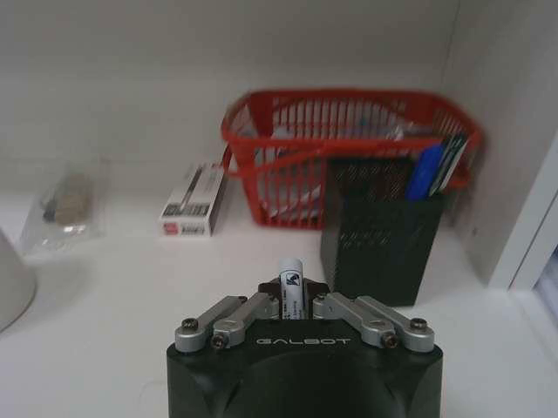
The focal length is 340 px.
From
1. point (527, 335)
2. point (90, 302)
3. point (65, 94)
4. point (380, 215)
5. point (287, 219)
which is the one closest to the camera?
point (380, 215)

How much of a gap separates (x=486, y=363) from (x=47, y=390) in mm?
312

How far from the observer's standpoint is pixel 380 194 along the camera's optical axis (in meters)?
0.299

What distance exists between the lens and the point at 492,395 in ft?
0.743

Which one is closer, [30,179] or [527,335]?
[527,335]

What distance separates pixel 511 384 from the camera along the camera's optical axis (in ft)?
0.762

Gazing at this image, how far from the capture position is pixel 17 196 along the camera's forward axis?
467mm

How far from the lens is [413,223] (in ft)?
0.786

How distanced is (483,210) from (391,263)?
126mm

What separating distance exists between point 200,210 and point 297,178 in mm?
122

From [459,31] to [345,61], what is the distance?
0.130 metres

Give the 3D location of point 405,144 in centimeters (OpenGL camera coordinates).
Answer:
(11.1, 5.7, -28.9)

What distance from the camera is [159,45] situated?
443mm

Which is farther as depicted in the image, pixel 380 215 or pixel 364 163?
pixel 364 163

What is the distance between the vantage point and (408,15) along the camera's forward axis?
397 mm

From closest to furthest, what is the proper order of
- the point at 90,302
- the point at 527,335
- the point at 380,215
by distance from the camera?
1. the point at 380,215
2. the point at 527,335
3. the point at 90,302

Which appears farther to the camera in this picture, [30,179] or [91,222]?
[30,179]

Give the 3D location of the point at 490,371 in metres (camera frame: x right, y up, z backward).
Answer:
(0.153, -0.114, -0.240)

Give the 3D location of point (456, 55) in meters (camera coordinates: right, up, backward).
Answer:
(0.209, 0.181, -0.390)

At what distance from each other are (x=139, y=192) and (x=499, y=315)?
429mm

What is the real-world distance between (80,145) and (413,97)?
1.638 feet

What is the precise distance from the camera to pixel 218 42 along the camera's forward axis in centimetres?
43.4

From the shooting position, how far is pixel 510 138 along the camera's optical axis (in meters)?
0.278
